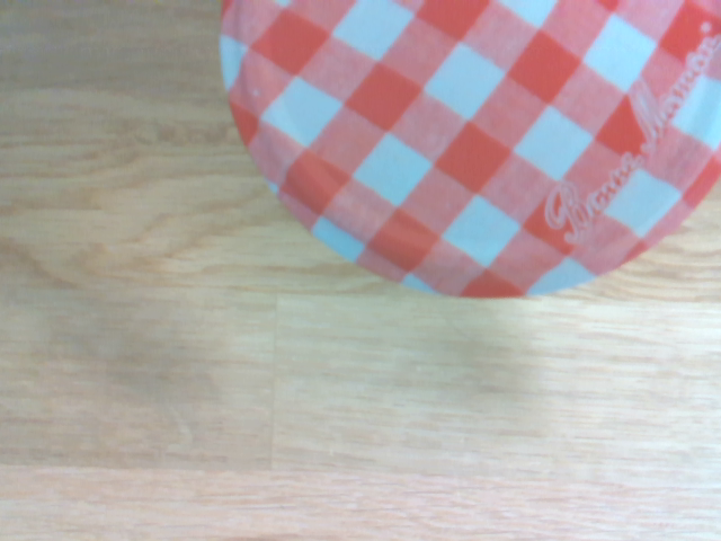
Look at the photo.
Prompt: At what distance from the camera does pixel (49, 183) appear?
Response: Its depth is about 0.202 m.

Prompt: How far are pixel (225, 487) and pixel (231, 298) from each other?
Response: I get 0.054 m.

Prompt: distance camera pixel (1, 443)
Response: Roughly 0.198 m from the viewpoint.

